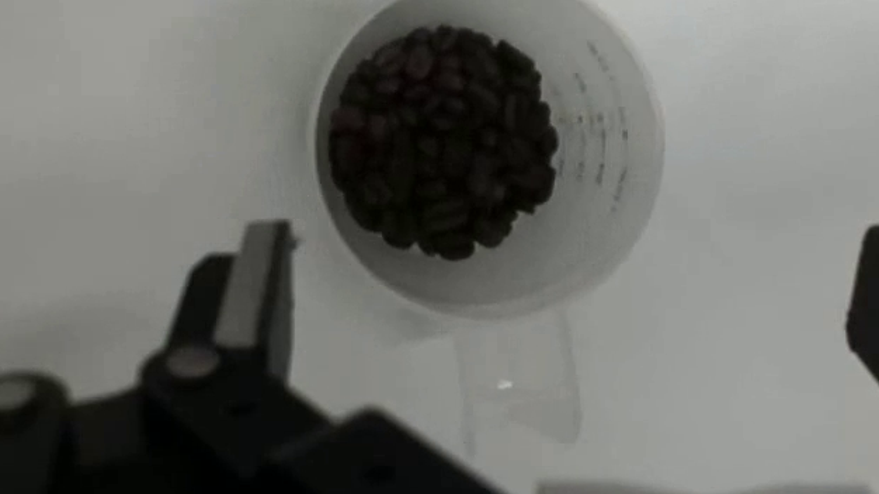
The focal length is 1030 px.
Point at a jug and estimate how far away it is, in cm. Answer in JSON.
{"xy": [494, 296], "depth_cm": 28.6}
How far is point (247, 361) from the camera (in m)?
0.116
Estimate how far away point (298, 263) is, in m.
0.331
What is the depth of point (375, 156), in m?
0.298
